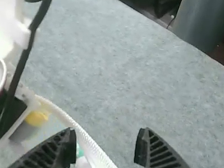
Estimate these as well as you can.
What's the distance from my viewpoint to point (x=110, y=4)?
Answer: ~58.9 cm
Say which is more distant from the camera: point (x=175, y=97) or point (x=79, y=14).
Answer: Point (x=79, y=14)
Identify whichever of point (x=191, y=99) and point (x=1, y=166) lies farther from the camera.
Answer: Point (x=191, y=99)
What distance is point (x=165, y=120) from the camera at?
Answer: ~40.8 cm
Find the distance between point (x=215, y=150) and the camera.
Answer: ~38.3 cm
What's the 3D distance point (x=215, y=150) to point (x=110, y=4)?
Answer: ~38.0 cm
